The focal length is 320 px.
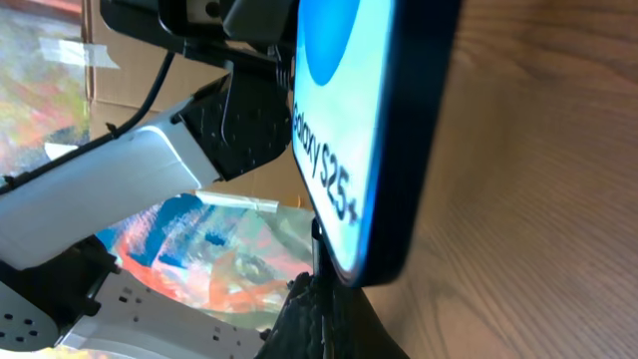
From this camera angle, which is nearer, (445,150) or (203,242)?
(445,150)

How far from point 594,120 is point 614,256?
3.23 inches

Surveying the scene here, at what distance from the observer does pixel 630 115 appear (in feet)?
0.586

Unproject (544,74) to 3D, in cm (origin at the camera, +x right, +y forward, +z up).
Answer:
(17.0, 23.8, 7.7)

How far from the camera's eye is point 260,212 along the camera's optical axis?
38.09 inches

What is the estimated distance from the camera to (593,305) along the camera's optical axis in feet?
0.596

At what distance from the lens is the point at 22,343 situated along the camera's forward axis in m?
0.269

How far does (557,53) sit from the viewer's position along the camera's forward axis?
229mm

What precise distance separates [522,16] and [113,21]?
30.4cm

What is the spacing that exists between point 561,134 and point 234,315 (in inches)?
44.55

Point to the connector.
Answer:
(316,244)

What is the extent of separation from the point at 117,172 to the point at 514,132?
0.300 m

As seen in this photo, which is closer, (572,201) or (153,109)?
(572,201)

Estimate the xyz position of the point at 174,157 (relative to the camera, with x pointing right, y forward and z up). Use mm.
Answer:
(-95, 217, 14)

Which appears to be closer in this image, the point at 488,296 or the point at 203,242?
the point at 488,296

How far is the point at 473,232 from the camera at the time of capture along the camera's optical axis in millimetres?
286

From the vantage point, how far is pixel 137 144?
215mm

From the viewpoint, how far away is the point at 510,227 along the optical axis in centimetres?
24.6
